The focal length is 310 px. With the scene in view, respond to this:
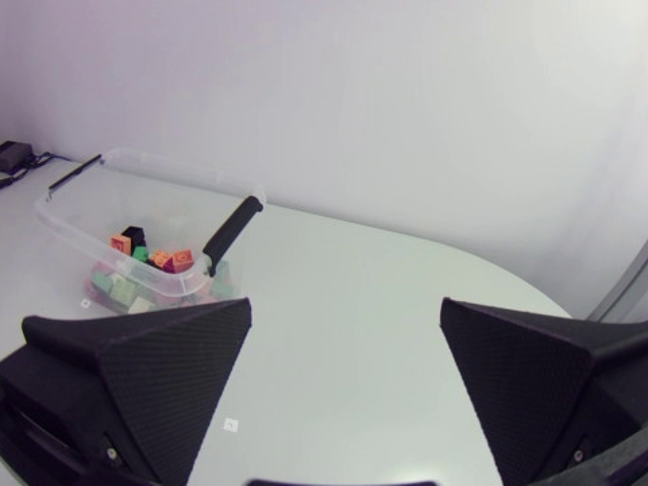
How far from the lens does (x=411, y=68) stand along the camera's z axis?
1.516 feet

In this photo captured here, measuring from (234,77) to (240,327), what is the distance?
1.845 ft

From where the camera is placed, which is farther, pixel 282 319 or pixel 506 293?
pixel 506 293

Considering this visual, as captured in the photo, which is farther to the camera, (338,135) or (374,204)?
(374,204)

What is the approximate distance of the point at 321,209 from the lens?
668 millimetres

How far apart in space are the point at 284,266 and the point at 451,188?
37.1 centimetres

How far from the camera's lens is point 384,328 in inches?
17.75

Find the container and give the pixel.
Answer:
[78, 222]

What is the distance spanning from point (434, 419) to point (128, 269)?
0.39 m

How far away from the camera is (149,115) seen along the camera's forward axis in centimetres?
57.8

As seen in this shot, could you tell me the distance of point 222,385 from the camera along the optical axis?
0.08 meters

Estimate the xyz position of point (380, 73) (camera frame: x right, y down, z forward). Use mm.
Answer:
(95, -300, 478)

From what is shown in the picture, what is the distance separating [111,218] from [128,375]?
487mm

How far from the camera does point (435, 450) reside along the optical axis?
0.30 metres

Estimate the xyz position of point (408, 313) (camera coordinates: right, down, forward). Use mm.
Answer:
(136, 117, 480)

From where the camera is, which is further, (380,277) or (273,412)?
(380,277)

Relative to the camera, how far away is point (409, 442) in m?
0.31

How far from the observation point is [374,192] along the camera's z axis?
62.4 centimetres
